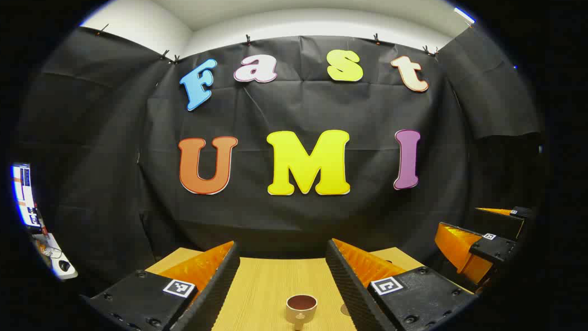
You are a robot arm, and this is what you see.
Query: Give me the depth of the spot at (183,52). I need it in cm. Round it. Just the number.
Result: 82
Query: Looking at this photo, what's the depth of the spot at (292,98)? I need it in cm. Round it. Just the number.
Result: 72
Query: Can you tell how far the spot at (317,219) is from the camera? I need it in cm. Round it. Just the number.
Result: 68
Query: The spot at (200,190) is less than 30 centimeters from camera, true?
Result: nope
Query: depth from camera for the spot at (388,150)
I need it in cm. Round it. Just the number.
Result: 68
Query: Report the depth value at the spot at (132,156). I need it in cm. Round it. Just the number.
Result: 57
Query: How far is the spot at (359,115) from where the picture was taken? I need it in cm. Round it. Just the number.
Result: 70
